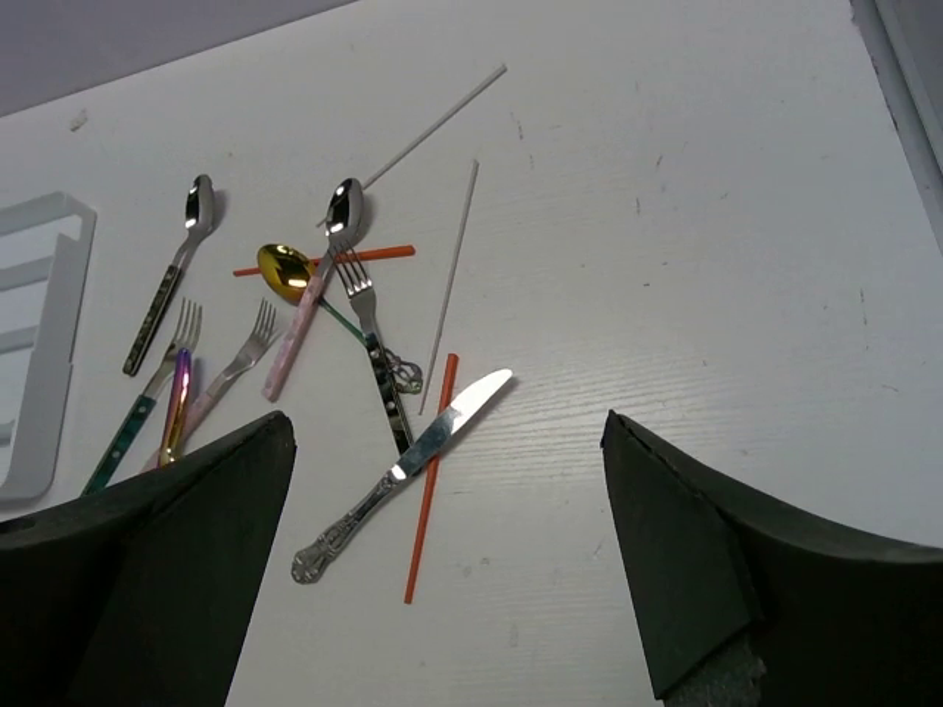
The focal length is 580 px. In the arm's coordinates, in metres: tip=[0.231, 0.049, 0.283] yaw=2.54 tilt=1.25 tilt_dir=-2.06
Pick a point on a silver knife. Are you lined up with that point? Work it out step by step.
Silver knife: at (313, 560)
Where the gripper would land, going straight down: (583, 516)
Error right in the image ~ -0.207 m
Error up in the image ~ -0.031 m
Image right, in the arm's axes = (cos(yaw), sin(yaw)) = (cos(2.54), sin(2.54)) = (-0.824, 0.566)
Image up, in the arm's axes = (-sin(yaw), cos(yaw)) = (-0.566, -0.824)
Move = error right * image right + error up * image up = -0.207 * (-0.824, 0.566) + (-0.031) * (-0.566, -0.824) = (0.188, -0.092) m
Goal = tip + move = (0.231, 0.049) + (0.188, -0.092) = (0.419, -0.043) m
Distance to move = sqrt(0.188**2 + (-0.092)**2) = 0.209 m
Lined up (within 0.02 m)? 0.209 >= 0.02, so no
